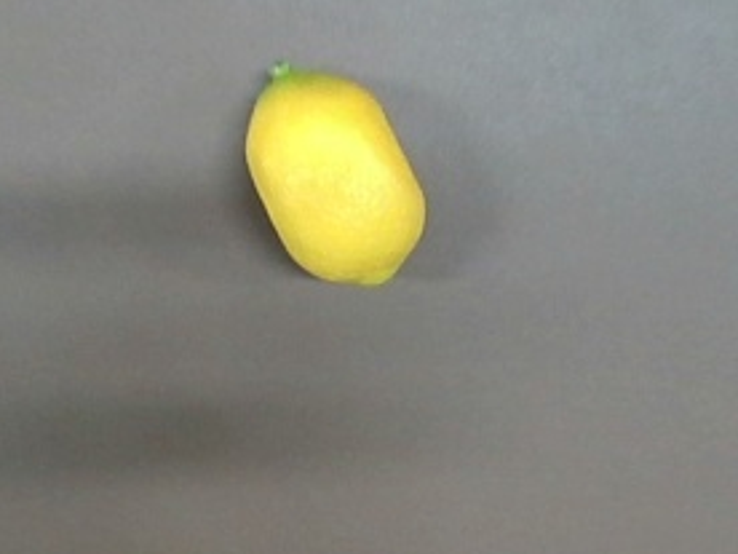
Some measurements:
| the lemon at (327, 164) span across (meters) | 0.056 |
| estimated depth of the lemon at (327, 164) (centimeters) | 38.4 |
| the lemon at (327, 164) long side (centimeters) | 9.6 |
